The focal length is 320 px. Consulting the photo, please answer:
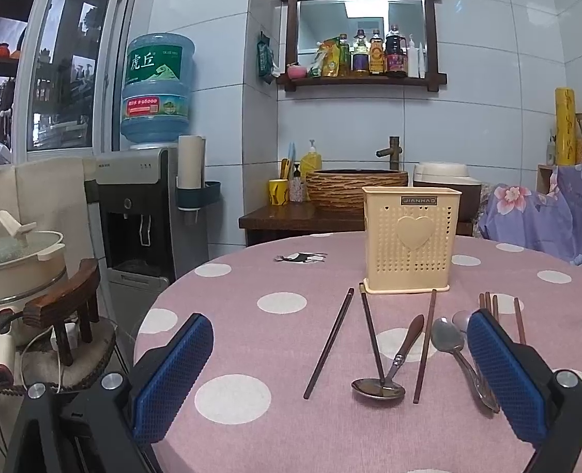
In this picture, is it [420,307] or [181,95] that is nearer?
[420,307]

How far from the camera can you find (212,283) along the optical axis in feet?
1.744

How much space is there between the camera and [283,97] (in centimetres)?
141.9

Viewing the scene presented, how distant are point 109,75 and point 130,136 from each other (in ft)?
1.086

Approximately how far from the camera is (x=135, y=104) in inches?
35.69

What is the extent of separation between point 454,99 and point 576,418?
4.947 feet

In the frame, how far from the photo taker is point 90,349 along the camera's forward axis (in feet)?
1.609

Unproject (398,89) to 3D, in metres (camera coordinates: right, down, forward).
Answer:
(0.471, -0.670, 1.273)

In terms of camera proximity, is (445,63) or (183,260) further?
(445,63)

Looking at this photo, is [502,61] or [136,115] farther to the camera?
[502,61]

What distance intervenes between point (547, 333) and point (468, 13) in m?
1.532

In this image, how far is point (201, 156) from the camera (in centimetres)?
95.0

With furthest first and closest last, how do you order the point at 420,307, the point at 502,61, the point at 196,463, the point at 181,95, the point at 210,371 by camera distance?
the point at 502,61 > the point at 181,95 > the point at 420,307 > the point at 210,371 > the point at 196,463

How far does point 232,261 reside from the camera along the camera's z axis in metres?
0.642

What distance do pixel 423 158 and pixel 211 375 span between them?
132.7cm

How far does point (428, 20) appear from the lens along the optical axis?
1.117 metres

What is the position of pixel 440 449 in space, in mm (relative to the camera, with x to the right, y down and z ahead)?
(102, 161, 177)

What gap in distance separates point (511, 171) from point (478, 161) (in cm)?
18.3

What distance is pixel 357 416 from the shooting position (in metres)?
0.228

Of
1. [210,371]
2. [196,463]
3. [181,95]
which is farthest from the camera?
[181,95]

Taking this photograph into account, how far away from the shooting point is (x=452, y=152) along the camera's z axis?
50.27 inches

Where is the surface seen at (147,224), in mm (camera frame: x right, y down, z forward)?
(-482, -36, 981)

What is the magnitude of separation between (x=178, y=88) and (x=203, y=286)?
0.775 metres
